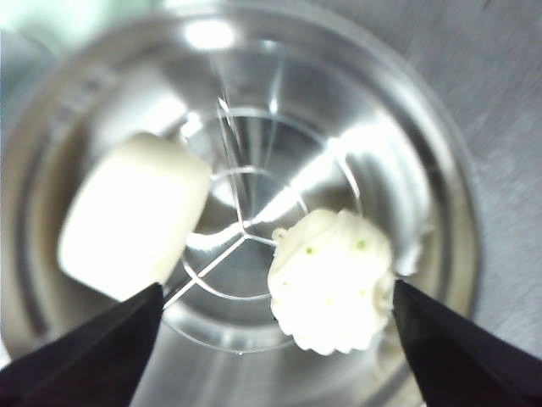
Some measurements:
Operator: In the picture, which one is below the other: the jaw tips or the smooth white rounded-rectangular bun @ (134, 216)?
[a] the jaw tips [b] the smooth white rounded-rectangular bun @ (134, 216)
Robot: a
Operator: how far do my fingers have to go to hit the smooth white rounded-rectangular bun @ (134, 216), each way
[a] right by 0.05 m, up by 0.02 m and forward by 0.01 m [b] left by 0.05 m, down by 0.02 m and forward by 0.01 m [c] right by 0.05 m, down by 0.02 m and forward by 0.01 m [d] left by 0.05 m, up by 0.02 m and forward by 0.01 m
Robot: d
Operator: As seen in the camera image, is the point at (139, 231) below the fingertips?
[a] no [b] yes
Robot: a
